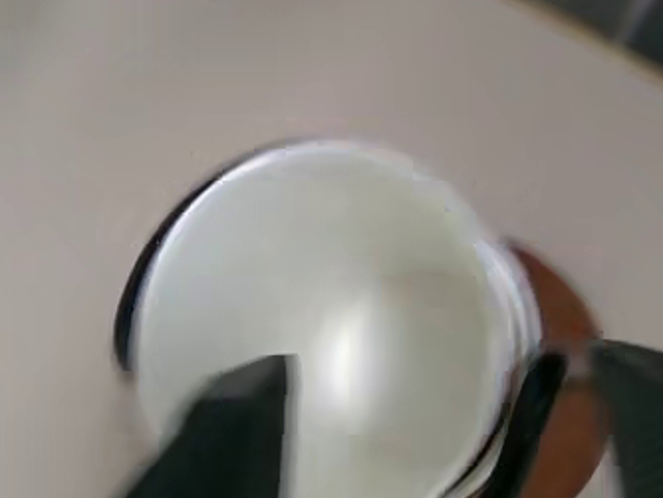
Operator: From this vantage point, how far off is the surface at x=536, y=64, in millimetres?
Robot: approximately 268 mm
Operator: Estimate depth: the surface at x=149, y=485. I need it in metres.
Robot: approximately 0.073 m
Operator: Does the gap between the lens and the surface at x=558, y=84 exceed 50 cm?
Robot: no
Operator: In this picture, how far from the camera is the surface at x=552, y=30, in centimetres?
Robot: approximately 26.9 cm
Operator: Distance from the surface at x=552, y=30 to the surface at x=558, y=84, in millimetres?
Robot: approximately 20 mm
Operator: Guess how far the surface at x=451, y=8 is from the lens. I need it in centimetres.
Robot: approximately 27.9 cm
